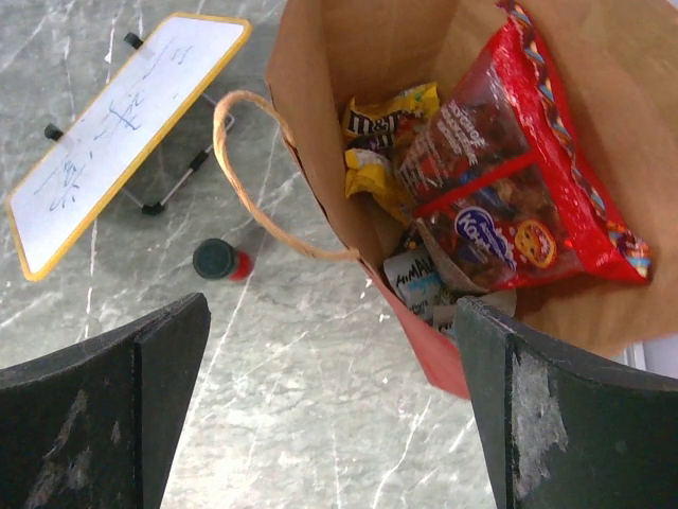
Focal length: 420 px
<question>Is pixel (x=67, y=60) nearer to the camera than pixel (x=154, y=440), or the other way round?
[A] pixel (x=154, y=440)
[B] pixel (x=67, y=60)</question>
<answer>[A]</answer>
<question>Compared with pixel (x=48, y=63), is pixel (x=418, y=282) farther from the camera?
[A] Yes
[B] No</question>
<answer>[B]</answer>
<question>Distance of pixel (x=564, y=118) from the lens?
[A] 13.8 centimetres
[B] 29.0 centimetres
[C] 42.1 centimetres
[D] 20.0 centimetres</question>
<answer>[B]</answer>
<question>What's the z-distance of pixel (x=636, y=204) from the camera?
[A] 29.4 centimetres
[B] 90.6 centimetres
[C] 51.6 centimetres
[D] 16.8 centimetres</question>
<answer>[A]</answer>
<question>Does pixel (x=610, y=80) lie beyond 20 centimetres of the camera?
[A] Yes
[B] No</question>
<answer>[A]</answer>
<question>Please give distance of pixel (x=154, y=440) from pixel (x=610, y=80).
[A] 15.0 centimetres
[B] 22.1 centimetres
[C] 32.7 centimetres</question>
<answer>[C]</answer>
<question>Estimate the real-world distance between pixel (x=67, y=60) and pixel (x=636, y=204).
[A] 96.8 centimetres
[B] 65.0 centimetres</question>
<answer>[B]</answer>
<question>How far is pixel (x=564, y=118) located from pixel (x=418, y=282)?
[A] 13.5 centimetres
[B] 8.7 centimetres
[C] 20.9 centimetres</question>
<answer>[C]</answer>
